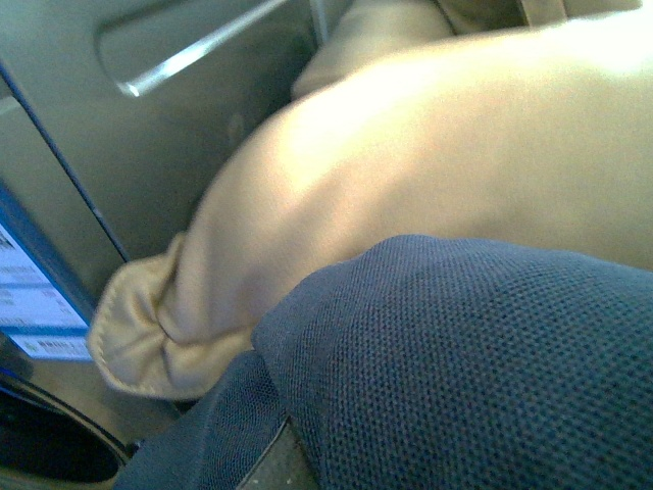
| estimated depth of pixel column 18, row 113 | 0.162 meters |
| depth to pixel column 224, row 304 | 0.199 meters |
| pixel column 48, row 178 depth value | 0.175 meters |
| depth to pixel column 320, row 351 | 0.069 meters |
